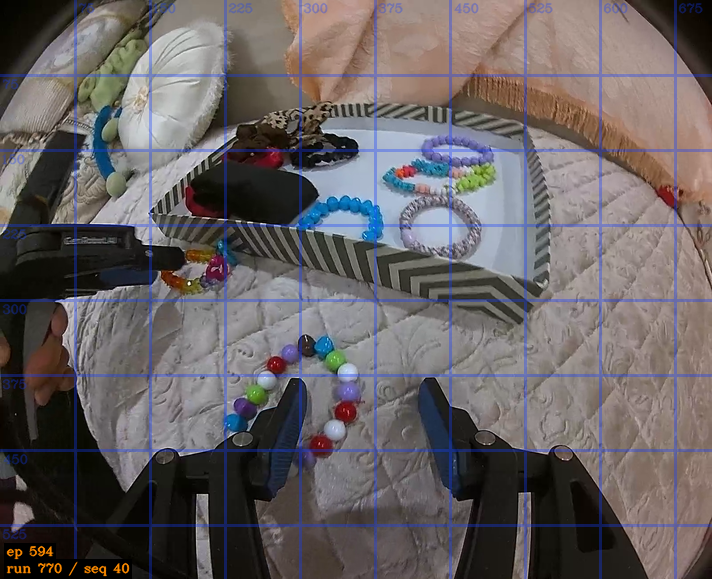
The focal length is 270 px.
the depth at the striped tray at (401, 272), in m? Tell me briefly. Maybe 0.132 m.
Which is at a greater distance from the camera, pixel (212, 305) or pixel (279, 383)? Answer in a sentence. Pixel (212, 305) is further.
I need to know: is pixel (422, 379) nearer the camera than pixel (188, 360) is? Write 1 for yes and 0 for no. 1
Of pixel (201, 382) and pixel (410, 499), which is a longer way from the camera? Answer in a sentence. Pixel (201, 382) is the more distant one.
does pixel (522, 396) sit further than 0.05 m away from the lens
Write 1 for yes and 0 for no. 1
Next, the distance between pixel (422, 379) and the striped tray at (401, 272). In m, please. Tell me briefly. Around 0.053 m.
